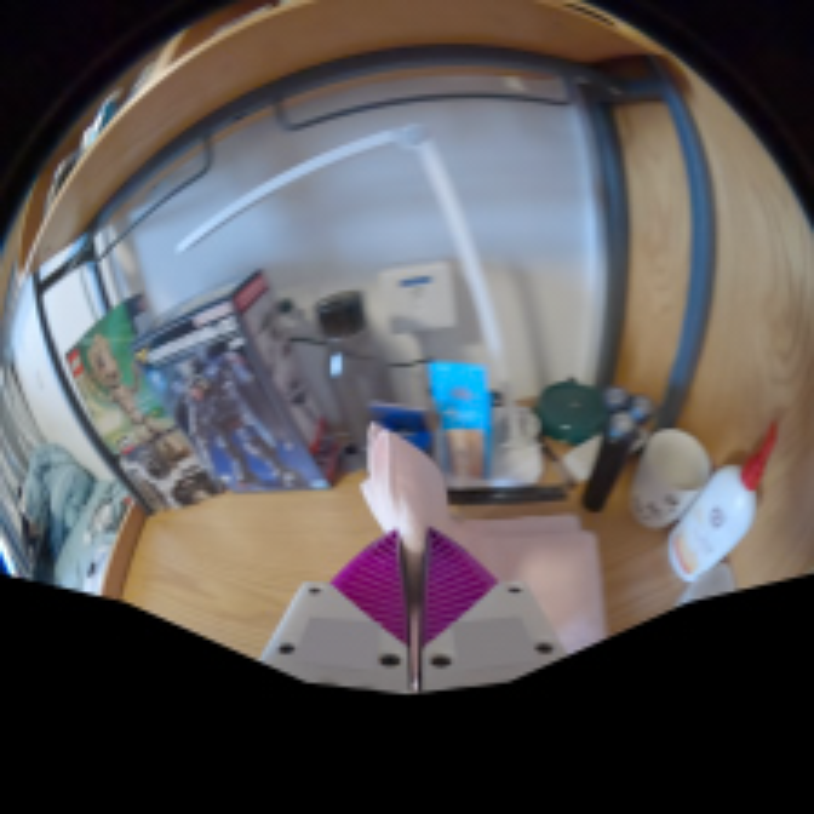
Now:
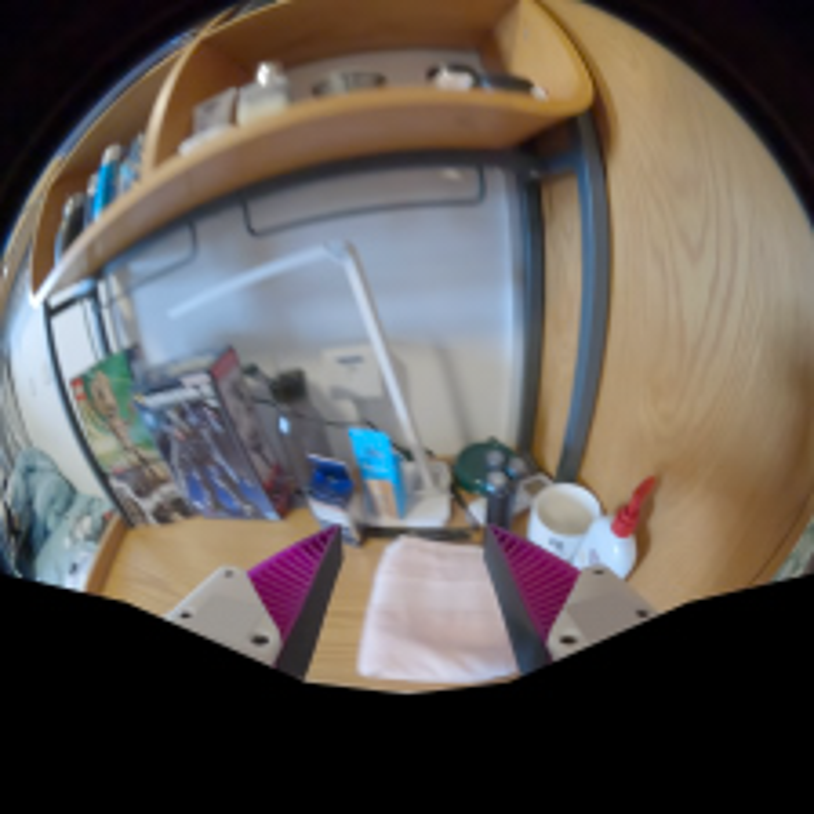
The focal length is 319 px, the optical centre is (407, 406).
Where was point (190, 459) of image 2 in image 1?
[212, 423]
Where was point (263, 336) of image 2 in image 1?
[298, 263]
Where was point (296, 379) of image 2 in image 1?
[351, 303]
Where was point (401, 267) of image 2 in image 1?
[468, 175]
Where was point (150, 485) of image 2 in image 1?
[167, 461]
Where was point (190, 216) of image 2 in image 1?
[205, 126]
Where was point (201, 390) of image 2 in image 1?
[221, 328]
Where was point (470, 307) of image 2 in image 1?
[549, 224]
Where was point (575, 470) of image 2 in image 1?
[676, 414]
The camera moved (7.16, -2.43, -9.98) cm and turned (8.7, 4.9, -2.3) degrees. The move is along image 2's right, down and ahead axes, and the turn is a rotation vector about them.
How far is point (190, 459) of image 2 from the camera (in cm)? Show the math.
Same point in image 1: (212, 423)
Lens distortion: too large to triangulate
Depth ~ 42.9 cm
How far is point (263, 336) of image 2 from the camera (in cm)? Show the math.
Same point in image 1: (298, 263)
Lens distortion: too large to triangulate
Depth ~ 52.0 cm
